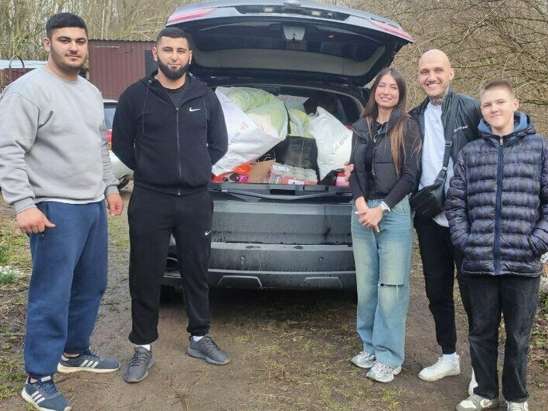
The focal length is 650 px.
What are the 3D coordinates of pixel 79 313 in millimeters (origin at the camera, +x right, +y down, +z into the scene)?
(-1064, 592, 3693)

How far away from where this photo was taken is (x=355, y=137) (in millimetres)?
3702

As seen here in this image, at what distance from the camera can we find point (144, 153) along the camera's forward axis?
3.66 metres

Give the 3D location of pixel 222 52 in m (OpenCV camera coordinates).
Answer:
(-0.37, -1.12, 4.84)

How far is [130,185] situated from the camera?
12.9 m

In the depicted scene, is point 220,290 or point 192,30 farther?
point 220,290

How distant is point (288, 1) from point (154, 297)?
6.21 ft

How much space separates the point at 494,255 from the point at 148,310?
1.95 m

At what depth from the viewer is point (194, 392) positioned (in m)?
3.54

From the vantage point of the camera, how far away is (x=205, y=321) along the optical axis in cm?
399

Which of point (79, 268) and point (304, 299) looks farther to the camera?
point (304, 299)

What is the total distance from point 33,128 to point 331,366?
209 centimetres

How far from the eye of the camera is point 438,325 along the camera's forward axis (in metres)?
3.67

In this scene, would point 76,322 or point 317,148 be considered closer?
point 76,322

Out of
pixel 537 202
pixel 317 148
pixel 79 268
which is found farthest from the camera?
pixel 317 148

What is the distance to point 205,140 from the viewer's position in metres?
3.76

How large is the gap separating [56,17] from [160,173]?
93cm

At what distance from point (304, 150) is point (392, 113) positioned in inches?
54.4

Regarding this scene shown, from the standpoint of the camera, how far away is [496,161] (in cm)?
305

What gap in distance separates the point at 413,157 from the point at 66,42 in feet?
6.08

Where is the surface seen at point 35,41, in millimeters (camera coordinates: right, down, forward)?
(-9452, -6553, 26993)

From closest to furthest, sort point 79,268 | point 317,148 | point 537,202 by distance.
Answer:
1. point 537,202
2. point 79,268
3. point 317,148

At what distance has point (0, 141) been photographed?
3.13 m
